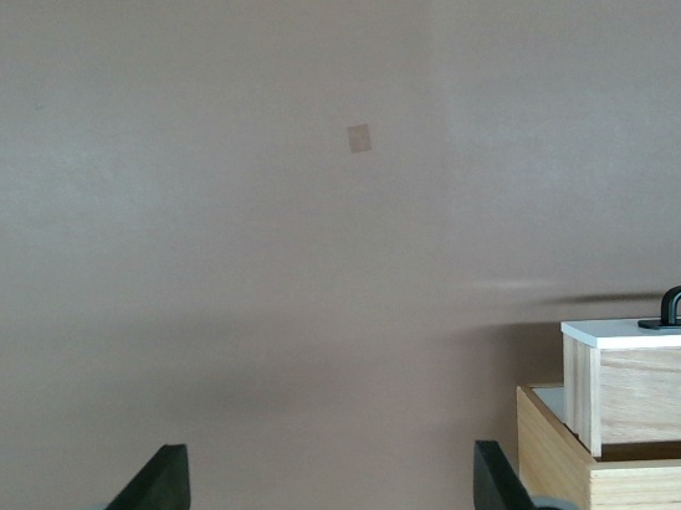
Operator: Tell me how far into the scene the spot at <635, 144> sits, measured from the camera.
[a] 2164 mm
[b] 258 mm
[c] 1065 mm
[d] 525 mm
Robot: d
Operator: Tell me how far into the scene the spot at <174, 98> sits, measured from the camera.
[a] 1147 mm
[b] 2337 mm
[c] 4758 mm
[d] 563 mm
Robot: d
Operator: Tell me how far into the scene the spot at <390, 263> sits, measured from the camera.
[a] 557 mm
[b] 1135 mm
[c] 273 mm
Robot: a
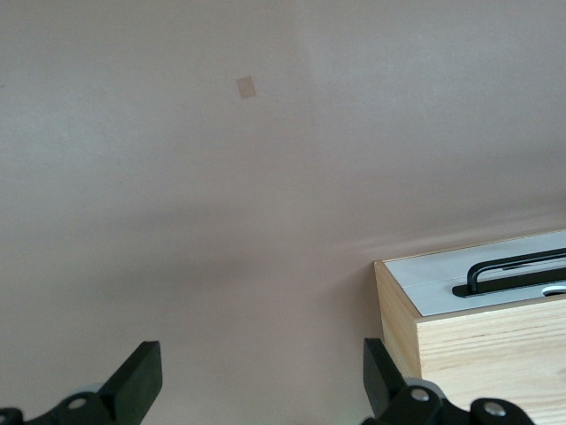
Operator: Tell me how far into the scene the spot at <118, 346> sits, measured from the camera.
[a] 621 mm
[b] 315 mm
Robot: a
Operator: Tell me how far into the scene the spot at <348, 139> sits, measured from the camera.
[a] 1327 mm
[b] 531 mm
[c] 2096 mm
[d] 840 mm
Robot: b
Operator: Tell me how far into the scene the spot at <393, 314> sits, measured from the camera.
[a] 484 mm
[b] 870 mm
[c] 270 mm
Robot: a
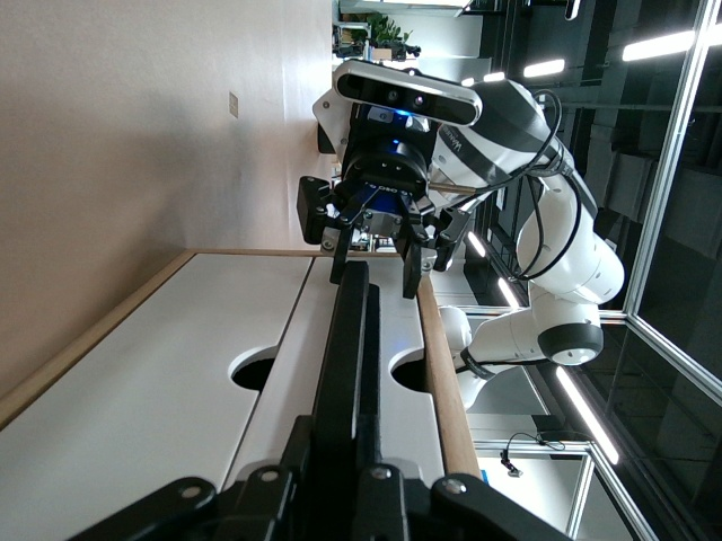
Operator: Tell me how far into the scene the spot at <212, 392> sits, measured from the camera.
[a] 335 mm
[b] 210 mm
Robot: b
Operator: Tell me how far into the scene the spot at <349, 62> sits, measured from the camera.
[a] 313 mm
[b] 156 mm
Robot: a
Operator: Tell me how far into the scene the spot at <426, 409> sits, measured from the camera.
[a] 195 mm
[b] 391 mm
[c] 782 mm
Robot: a
